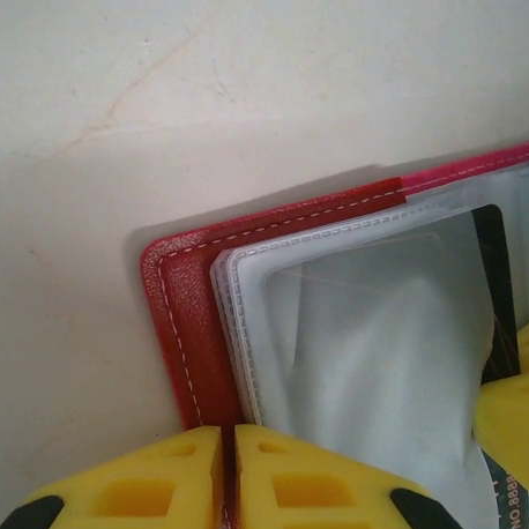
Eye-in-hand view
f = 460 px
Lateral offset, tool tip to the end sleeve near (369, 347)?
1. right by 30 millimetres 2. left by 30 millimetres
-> 1
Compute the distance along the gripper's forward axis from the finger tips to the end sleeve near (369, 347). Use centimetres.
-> 1.1 centimetres
